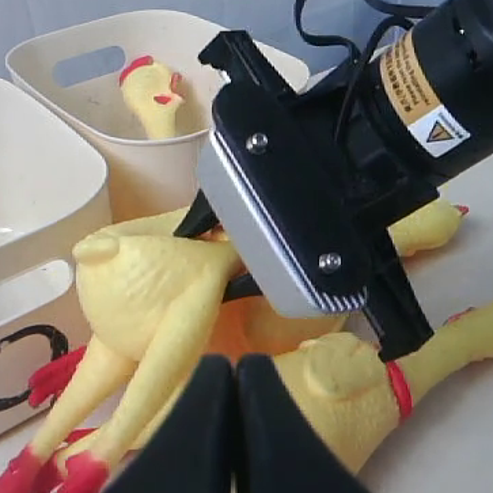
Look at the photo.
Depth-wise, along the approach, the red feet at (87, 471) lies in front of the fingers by 130 mm.
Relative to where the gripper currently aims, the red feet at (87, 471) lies 62 mm left and 127 mm down.
